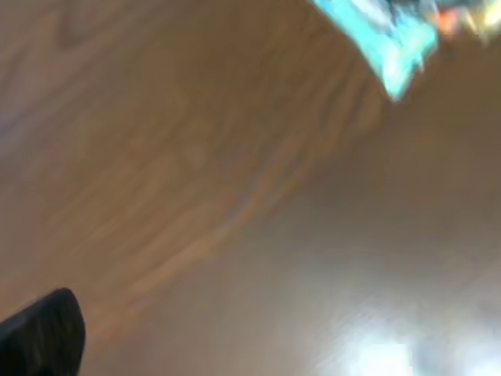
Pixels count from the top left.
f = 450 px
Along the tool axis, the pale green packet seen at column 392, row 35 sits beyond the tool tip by 297 millimetres.
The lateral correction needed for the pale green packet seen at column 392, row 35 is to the right.
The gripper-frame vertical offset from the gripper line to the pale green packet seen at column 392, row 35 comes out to 4 millimetres up.
